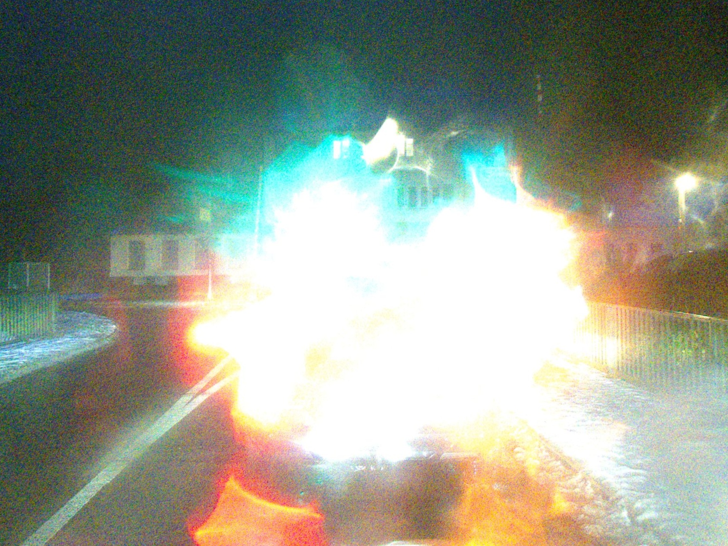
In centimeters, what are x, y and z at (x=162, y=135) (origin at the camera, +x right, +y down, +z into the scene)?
(-1762, -1147, 6645)

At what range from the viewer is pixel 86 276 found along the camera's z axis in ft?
195

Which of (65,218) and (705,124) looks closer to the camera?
(705,124)

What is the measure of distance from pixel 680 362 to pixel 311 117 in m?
45.3

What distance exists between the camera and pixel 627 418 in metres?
7.35

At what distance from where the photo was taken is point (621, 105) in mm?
15515

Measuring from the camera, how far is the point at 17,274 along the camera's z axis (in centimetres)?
1658

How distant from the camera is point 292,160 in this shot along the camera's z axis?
5032cm

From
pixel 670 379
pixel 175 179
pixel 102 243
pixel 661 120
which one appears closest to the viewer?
pixel 670 379

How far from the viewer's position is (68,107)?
73628mm

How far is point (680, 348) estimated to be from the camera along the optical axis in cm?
824

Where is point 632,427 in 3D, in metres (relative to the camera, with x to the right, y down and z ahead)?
(2.45, 1.34, 7.01)

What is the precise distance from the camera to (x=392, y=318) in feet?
16.0

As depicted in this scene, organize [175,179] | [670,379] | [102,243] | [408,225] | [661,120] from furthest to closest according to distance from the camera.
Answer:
1. [175,179]
2. [102,243]
3. [408,225]
4. [661,120]
5. [670,379]

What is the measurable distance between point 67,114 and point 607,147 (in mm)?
71110

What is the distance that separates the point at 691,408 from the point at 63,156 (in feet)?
214

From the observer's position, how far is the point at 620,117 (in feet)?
46.4

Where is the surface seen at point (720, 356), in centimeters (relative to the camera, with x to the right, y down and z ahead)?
(341, 76, 733)

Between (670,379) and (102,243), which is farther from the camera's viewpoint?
(102,243)

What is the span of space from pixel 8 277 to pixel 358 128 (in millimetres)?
33392

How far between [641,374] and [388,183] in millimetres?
40363

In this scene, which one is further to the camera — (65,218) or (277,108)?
(65,218)

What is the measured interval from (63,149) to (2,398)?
65.7 meters
